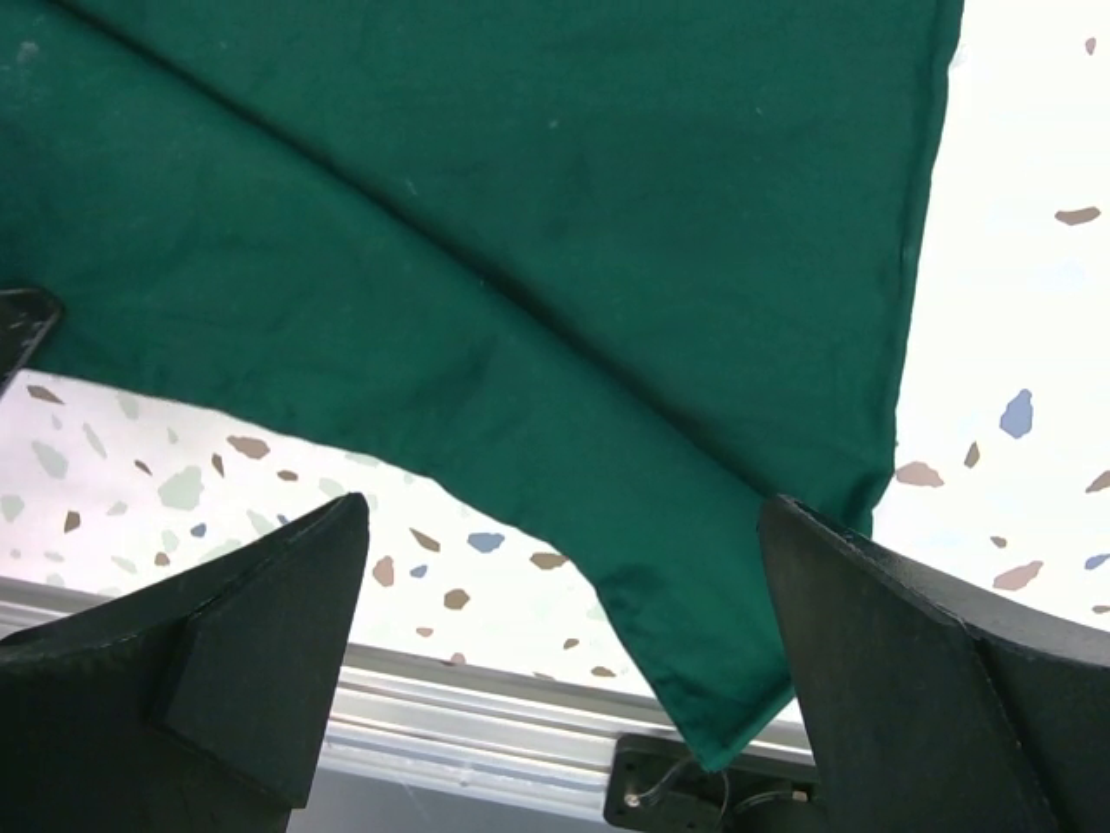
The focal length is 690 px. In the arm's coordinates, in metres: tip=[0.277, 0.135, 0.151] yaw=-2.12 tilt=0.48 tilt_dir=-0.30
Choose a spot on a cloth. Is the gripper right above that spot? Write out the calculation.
Cloth: at (573, 259)
Going straight down, the gripper lands at: (611, 335)
Error right in the picture ≈ -0.016 m
Error up in the picture ≈ 0.029 m
Picture right, in the arm's axes = (cos(yaw), sin(yaw)) = (cos(-2.12), sin(-2.12)) = (-0.522, -0.853)
Picture up, in the arm's axes = (-sin(yaw), cos(yaw)) = (0.853, -0.522)
Move = error right × picture right + error up × picture up = -0.016 × (-0.522, -0.853) + 0.029 × (0.853, -0.522) = (0.033, -0.001) m
New position = tip + move = (0.277, 0.135) + (0.033, -0.001) = (0.310, 0.134) m
Distance to move = √(0.033² + (-0.001)²) = 0.033 m
Lined up (within 0.02 m)? 0.033 ≥ 0.02, so no
